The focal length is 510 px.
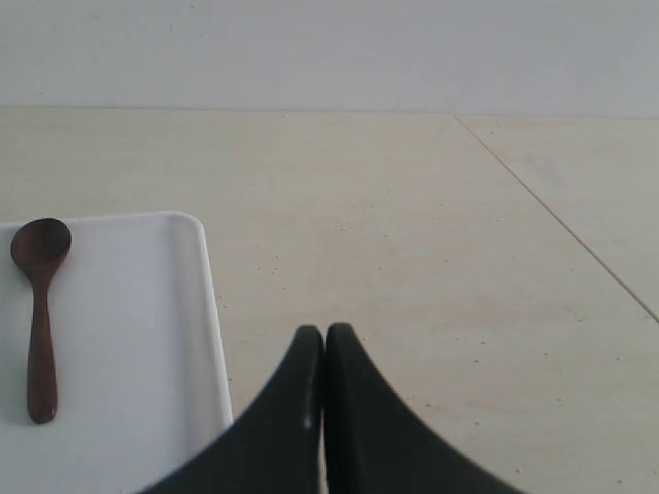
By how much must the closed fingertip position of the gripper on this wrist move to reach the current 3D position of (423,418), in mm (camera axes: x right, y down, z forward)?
(60, 87, 194)

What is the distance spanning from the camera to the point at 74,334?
1.102 feet

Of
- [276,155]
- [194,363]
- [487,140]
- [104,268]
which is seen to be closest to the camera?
[194,363]

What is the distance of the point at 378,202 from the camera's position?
0.516 meters

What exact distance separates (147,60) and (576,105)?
588 mm

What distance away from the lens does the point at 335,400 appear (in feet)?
0.307

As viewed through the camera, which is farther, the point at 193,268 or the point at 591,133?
the point at 591,133

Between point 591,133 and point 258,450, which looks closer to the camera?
point 258,450

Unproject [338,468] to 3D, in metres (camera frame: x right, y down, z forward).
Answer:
(0.002, 0.041, 0.086)

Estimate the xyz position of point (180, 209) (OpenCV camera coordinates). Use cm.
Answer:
(-13.5, -1.5, 46.8)

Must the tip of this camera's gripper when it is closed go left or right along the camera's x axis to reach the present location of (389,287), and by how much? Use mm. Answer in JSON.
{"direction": "right", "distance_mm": 51}

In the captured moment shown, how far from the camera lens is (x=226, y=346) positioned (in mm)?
345

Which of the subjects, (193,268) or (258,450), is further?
(193,268)

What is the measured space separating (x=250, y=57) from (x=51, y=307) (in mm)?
383

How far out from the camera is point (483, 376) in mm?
346

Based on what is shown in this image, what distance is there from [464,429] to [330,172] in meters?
0.317

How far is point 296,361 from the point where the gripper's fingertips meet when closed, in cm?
2.6

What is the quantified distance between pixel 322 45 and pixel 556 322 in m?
0.414

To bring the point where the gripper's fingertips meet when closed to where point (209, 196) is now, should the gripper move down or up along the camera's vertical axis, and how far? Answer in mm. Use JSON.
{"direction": "up", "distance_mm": 61}

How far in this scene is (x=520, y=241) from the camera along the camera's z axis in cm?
48.5

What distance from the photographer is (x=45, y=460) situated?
26.6 cm

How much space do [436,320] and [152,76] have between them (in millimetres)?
445

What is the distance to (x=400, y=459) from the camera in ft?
0.222

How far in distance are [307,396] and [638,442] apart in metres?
0.321

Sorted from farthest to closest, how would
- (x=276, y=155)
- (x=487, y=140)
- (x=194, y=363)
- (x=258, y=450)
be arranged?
(x=487, y=140) → (x=276, y=155) → (x=194, y=363) → (x=258, y=450)

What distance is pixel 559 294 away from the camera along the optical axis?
0.425 metres

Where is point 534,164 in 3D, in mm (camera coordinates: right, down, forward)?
(254, -76, 624)
